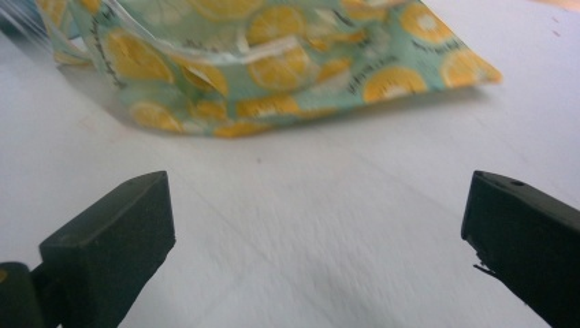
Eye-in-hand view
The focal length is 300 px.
What's the range from the camera to point (353, 59) (inches)? A rough figure will do.
9 in
depth check: point (116, 242) vs point (360, 140), which is farther
point (360, 140)
What's the distance to point (490, 213) from the camera position (inches)? A rough figure will do.
3 in
